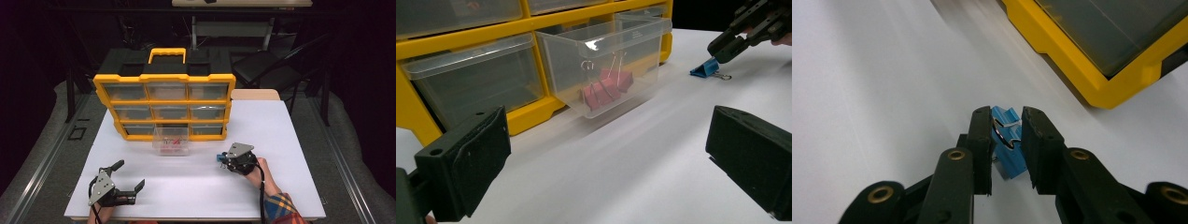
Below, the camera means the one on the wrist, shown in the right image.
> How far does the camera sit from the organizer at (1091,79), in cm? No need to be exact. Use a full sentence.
The organizer at (1091,79) lies at roughly 15 centimeters from the camera.
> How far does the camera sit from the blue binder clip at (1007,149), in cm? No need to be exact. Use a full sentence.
The blue binder clip at (1007,149) lies at roughly 11 centimeters from the camera.
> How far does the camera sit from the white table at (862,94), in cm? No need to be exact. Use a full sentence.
The white table at (862,94) lies at roughly 13 centimeters from the camera.
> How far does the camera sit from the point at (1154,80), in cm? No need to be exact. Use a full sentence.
The point at (1154,80) lies at roughly 12 centimeters from the camera.
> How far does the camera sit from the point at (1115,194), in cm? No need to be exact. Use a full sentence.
The point at (1115,194) lies at roughly 5 centimeters from the camera.
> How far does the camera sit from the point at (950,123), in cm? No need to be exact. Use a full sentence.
The point at (950,123) lies at roughly 13 centimeters from the camera.
